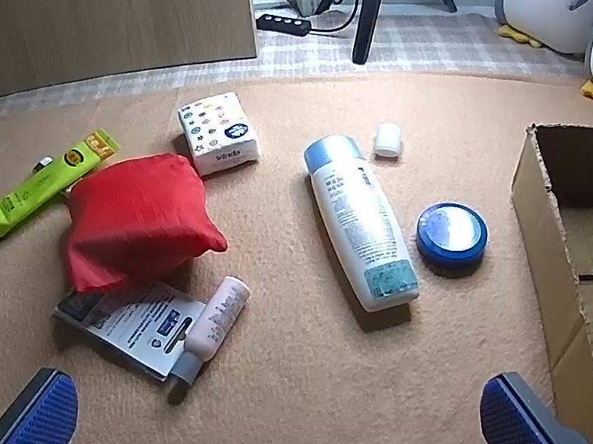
[request] If this image were displayed mirrored, would the green tube show up on the right or left half?
A: left
B: right
[reply] B
[request] After rotating the photo 90 degrees clockwise, is the white bottle at (358, 216) lower or higher than the red pouch?
A: lower
B: higher
[reply] A
[request] If the image is revealed gradually from the bottom up, which of the white bottle at (358, 216) or the green tube appears last?
A: the green tube
B: the white bottle
[reply] A
[request] If the red pouch were mistakenly moved to exactly where the white bottle at (358, 216) is, would it shift to the left or right?
A: left
B: right
[reply] B
